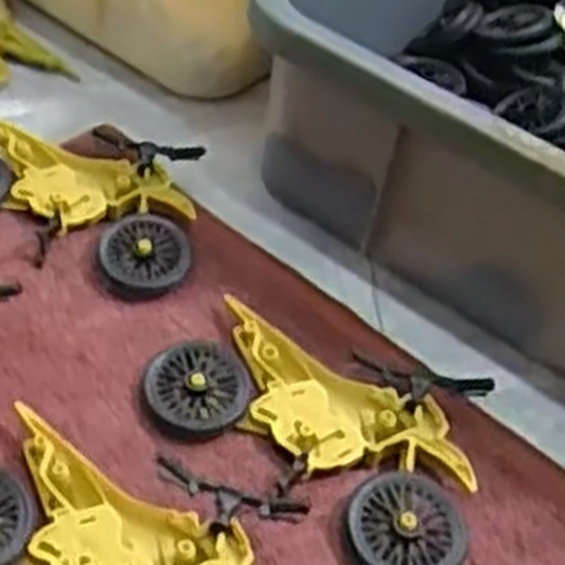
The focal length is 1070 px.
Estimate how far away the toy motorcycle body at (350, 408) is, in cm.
37.5
